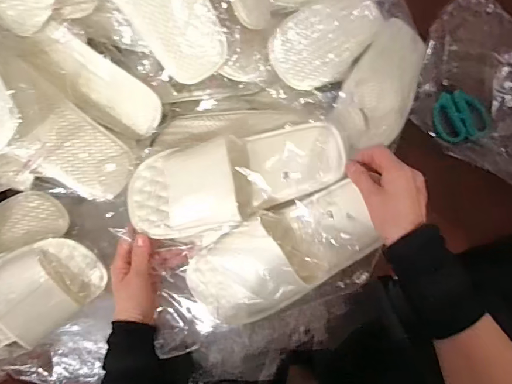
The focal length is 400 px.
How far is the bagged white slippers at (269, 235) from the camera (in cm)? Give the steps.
Endpoints: (133, 226), (347, 147)
Actual size ≈ 28.6 cm
Apparent size = √((347 − 133)² + (226 − 147)²) = 228 px
Distance = focal length × actual size / apparent size = 400 × 28.6 / 228 = 50.2 cm
